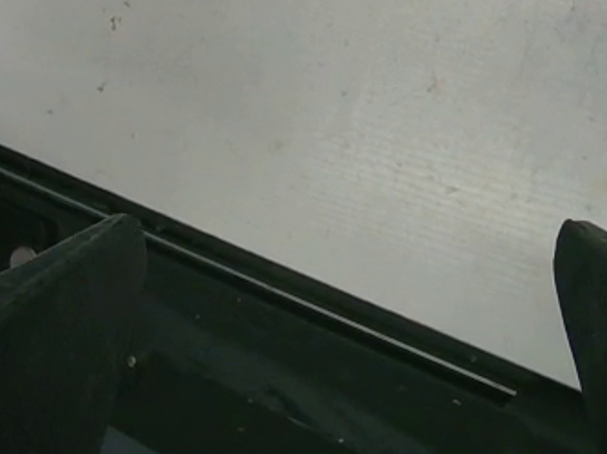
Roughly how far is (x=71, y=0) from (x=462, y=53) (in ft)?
0.878

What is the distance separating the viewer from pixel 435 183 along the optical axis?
0.365m

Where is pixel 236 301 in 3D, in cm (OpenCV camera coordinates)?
(-4.0, 4.4, 44.5)

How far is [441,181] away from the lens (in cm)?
36.3

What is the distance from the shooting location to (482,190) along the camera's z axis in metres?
0.353

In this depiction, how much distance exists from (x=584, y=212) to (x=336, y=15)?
0.535 ft

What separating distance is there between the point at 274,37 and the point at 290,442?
239 mm

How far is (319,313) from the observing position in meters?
0.418

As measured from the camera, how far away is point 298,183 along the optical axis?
40.6 cm

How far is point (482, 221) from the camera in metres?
0.356

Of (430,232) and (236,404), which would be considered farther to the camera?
(236,404)

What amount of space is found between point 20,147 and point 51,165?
1.23 inches

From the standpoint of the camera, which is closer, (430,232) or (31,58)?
(430,232)

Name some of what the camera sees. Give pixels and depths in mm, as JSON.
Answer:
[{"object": "black rail", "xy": [330, 344], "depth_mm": 417}]

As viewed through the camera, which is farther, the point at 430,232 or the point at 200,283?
the point at 200,283

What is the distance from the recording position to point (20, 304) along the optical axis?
0.325 ft

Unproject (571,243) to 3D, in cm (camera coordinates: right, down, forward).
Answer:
(5.2, 0.3, 13.5)

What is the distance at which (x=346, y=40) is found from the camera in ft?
1.223
